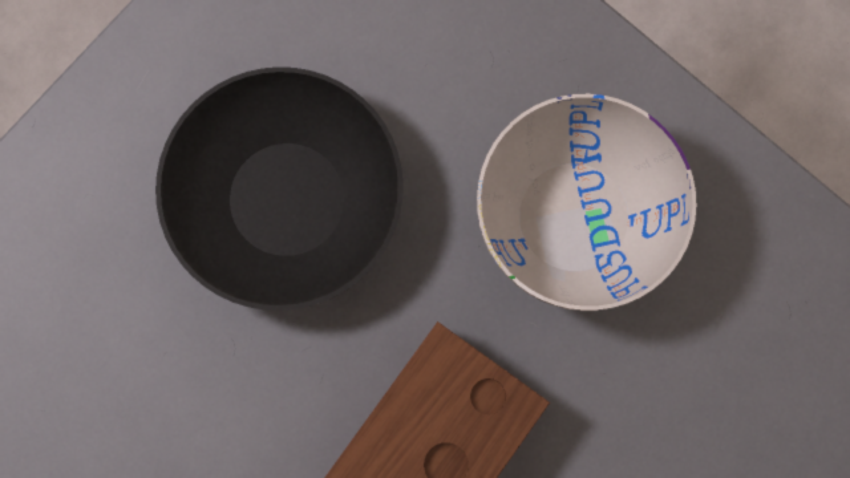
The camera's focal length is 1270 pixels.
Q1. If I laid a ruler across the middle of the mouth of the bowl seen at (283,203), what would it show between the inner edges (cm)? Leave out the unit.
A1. 11

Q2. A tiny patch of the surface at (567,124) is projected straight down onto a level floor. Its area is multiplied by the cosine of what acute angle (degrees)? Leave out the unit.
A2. 64

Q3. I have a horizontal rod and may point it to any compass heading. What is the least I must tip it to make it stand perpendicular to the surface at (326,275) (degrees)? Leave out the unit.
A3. 46

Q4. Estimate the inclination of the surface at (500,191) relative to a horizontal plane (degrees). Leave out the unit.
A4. 58

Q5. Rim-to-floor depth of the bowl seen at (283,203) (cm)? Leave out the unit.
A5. 3

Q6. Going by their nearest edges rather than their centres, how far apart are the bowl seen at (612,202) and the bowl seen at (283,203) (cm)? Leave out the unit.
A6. 4

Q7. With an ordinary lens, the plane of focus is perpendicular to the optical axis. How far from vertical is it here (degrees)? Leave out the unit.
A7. 82

